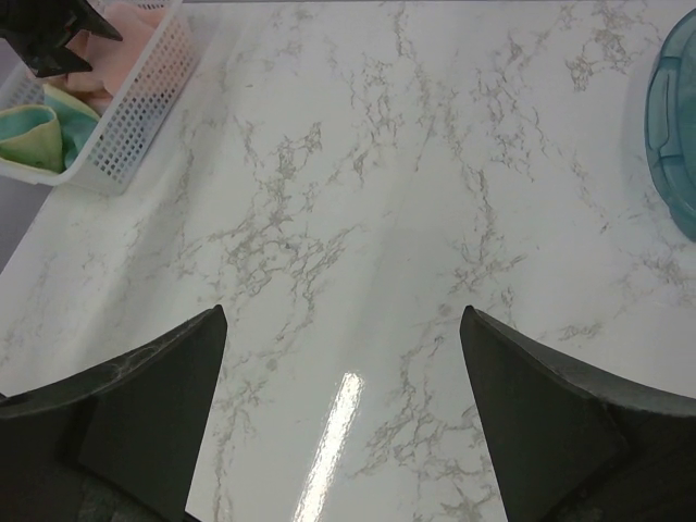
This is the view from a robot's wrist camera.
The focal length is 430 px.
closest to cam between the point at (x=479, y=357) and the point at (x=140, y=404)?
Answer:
the point at (x=140, y=404)
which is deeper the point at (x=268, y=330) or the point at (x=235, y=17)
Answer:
the point at (x=235, y=17)
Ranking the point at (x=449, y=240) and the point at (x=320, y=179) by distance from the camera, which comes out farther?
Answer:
the point at (x=320, y=179)
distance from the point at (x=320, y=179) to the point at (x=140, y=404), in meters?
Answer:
0.463 m
